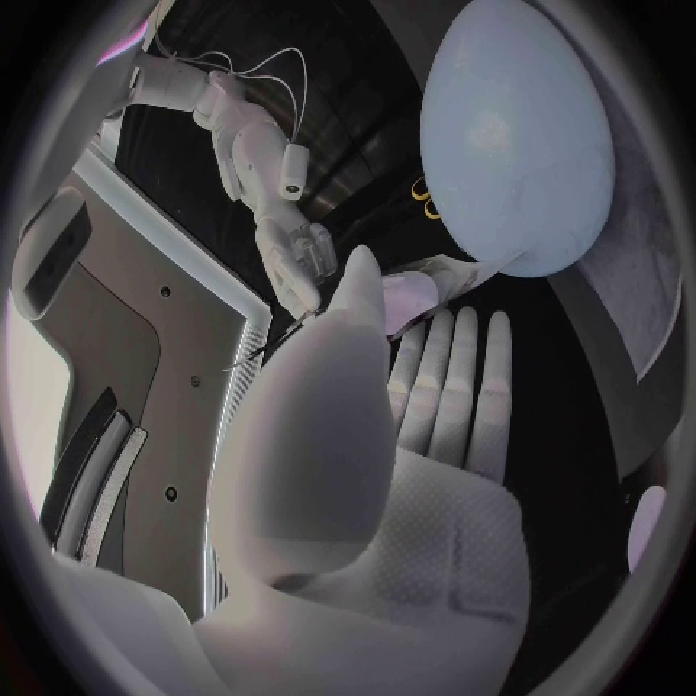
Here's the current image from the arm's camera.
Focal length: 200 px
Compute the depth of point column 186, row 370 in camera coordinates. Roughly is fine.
~1.05 m

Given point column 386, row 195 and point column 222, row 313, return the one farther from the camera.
Point column 222, row 313

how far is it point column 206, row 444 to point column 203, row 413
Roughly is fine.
~0.17 m

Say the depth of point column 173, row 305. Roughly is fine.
~1.03 m

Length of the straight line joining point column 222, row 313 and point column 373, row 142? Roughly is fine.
~1.42 m

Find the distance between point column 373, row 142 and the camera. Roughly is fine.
~0.90 m

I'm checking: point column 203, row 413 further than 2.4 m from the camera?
No

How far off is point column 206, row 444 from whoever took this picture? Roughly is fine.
~1.05 m

